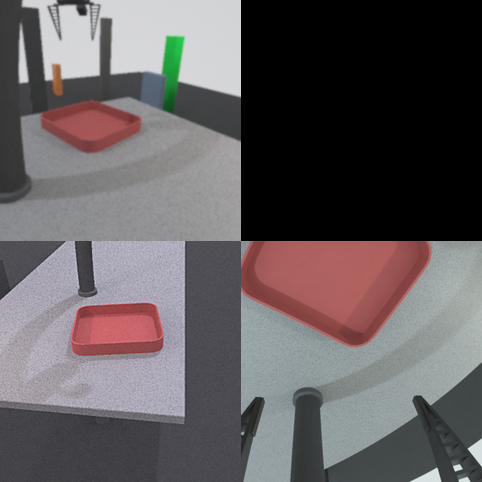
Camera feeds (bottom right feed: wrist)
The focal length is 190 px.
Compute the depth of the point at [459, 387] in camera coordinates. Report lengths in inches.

The point at [459, 387] sits about 82.6 inches away.

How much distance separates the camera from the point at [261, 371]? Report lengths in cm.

Its depth is about 45.7 centimeters.

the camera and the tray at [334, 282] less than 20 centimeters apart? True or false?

false

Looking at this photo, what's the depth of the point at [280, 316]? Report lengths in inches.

It's 15.3 inches away.

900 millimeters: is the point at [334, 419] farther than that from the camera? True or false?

false

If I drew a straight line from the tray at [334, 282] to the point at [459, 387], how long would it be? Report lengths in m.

Around 2.172 meters, point to point.

